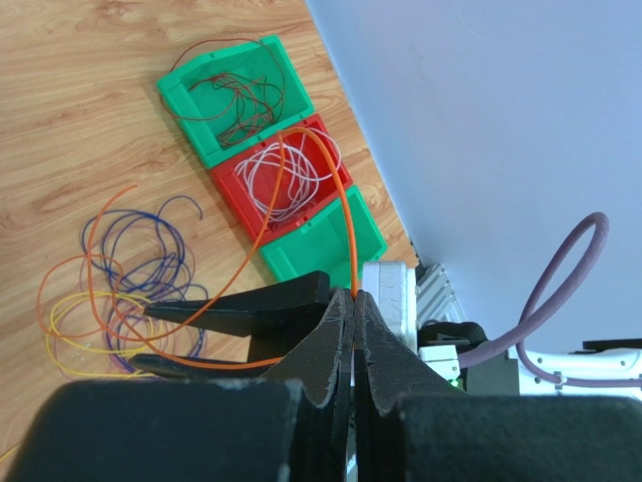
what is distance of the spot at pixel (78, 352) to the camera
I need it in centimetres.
Approximately 47 cm.
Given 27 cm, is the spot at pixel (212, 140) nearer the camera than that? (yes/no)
No.
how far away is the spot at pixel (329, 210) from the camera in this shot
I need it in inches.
About 25 in from the camera.
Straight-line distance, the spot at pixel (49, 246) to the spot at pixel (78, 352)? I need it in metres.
I'd say 0.11 m.
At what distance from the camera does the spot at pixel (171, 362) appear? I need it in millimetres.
About 273 mm.
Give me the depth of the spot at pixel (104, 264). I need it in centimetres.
About 50 cm.
